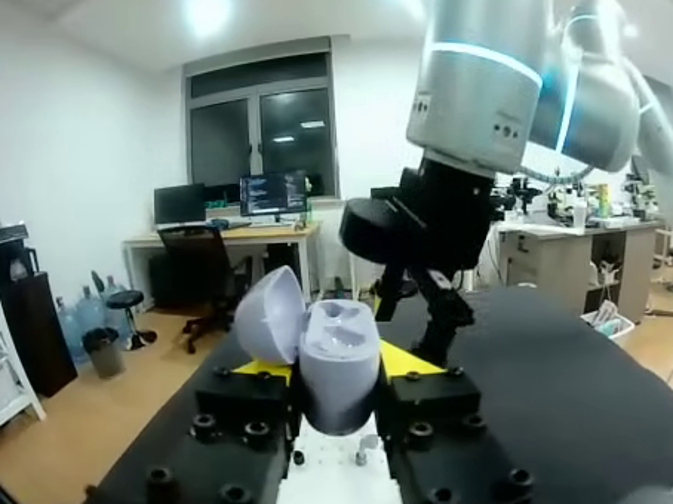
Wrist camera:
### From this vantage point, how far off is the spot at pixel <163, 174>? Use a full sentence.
From the lens, the spot at pixel <163, 174> is about 2.79 m away.

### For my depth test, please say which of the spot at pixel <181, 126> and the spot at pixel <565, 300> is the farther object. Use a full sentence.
Measured from the camera, the farther of the spot at pixel <181, 126> and the spot at pixel <565, 300> is the spot at pixel <181, 126>.

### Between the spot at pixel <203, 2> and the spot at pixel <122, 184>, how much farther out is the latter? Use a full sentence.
In this image, the spot at pixel <122, 184> is behind the spot at pixel <203, 2> by roughly 0.67 m.

